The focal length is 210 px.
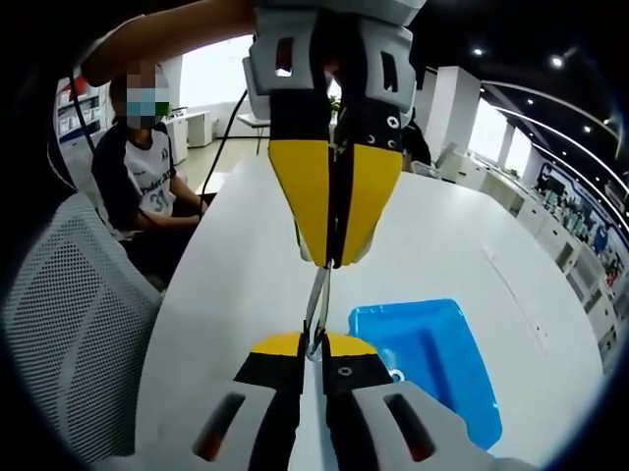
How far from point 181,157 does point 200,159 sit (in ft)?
1.163

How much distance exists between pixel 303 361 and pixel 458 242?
42.4cm

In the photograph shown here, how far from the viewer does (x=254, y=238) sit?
0.296 meters

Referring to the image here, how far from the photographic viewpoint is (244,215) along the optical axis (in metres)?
0.341

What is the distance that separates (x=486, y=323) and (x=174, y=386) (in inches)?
15.30

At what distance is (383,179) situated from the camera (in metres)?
0.073

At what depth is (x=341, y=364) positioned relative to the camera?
0.242 feet

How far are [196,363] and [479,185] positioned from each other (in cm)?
340.7

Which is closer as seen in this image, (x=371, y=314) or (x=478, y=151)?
(x=371, y=314)

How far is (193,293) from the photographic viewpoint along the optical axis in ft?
0.667

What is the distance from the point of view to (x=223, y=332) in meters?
0.177

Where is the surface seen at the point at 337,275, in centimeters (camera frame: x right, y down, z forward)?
(2.5, 4.6, 26.3)

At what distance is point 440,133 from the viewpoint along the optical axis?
3.272 m

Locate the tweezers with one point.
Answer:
(316, 299)

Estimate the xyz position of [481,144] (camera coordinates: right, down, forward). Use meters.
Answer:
(3.801, -2.216, 3.356)

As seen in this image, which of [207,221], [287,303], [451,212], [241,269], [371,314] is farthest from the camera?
[451,212]

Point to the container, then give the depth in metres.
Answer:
[432,364], 0.168 metres

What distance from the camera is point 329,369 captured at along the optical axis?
0.232 ft

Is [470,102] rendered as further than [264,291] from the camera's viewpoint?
Yes
